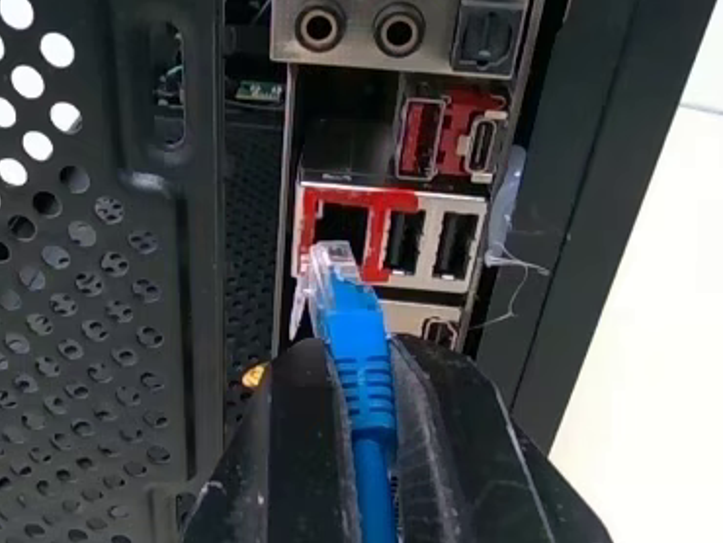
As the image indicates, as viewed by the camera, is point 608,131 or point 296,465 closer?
point 296,465

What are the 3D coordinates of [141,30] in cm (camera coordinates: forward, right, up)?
(11.1, -3.2, 3.5)

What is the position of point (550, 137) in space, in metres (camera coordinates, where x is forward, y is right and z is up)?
(0.124, 0.029, 0.021)

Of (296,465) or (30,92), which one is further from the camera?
(30,92)

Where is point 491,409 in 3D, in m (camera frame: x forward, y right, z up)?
(0.075, 0.012, -0.013)

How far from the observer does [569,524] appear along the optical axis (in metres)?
0.07

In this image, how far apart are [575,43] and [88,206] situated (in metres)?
0.08

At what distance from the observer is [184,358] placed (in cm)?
14.6

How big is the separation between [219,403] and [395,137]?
65 mm

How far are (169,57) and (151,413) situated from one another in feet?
0.24

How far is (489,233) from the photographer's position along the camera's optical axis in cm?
13.4

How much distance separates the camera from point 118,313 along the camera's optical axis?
0.14 metres

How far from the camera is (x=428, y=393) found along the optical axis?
3.01 inches

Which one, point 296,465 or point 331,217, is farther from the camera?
point 331,217

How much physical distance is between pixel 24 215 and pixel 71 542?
0.09m

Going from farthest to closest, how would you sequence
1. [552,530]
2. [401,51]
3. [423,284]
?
[423,284] → [401,51] → [552,530]

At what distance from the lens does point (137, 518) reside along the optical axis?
0.17 m

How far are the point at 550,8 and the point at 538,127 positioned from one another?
0.060 feet

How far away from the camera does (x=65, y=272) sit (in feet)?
0.44

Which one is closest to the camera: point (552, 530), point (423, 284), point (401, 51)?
point (552, 530)

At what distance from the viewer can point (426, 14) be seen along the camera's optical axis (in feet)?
0.37

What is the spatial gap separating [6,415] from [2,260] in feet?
0.13

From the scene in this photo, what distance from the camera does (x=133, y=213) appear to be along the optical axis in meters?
0.13
